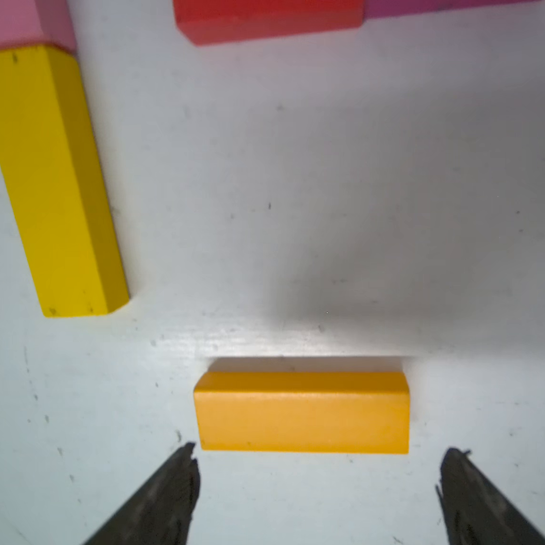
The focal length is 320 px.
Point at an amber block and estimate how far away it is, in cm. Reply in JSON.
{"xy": [302, 412], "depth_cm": 13.0}
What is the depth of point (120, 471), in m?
0.164
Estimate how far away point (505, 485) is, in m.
0.150
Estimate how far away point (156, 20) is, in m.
0.113
